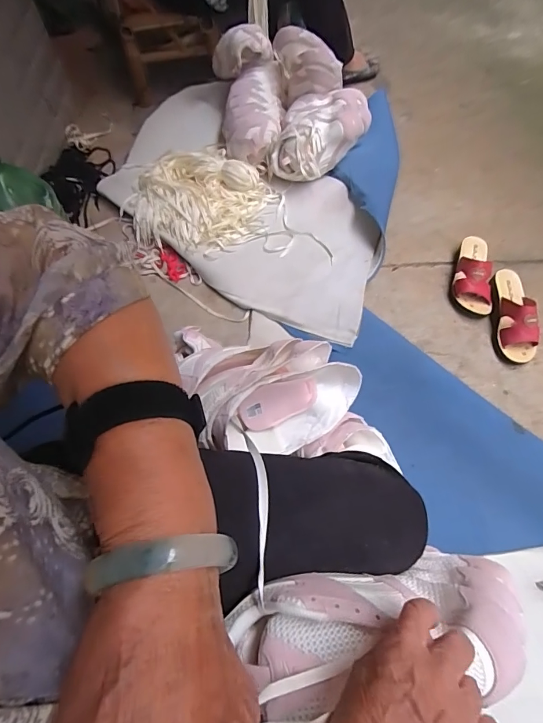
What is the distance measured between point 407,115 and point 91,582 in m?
1.461

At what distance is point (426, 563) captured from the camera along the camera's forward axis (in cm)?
41.8

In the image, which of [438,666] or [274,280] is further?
[274,280]

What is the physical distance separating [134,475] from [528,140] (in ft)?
4.845

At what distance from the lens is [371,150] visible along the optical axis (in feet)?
3.531

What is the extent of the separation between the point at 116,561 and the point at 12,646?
63 millimetres

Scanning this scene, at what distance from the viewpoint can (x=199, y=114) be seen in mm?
1183

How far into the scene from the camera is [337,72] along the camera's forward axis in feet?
3.355

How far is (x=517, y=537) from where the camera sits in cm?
71.4

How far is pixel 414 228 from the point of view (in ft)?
3.471

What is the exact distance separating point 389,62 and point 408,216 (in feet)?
2.128

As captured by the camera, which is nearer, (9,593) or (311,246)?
(9,593)

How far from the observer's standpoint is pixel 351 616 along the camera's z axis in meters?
0.304

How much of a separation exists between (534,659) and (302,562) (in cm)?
59.6

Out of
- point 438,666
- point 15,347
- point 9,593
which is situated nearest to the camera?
point 9,593

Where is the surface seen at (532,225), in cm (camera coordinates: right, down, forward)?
(67.7, -35.1, 105.4)

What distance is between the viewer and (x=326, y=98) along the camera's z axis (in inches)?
41.12

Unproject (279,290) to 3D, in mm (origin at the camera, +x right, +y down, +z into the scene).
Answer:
(19, -164, 942)

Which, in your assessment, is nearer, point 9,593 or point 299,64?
point 9,593

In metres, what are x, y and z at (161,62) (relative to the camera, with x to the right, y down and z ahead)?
(-0.311, -0.847, 1.153)

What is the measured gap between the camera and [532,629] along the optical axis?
0.678 metres

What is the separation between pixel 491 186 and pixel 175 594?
1.258 meters

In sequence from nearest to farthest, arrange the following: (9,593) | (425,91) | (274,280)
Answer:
(9,593), (274,280), (425,91)
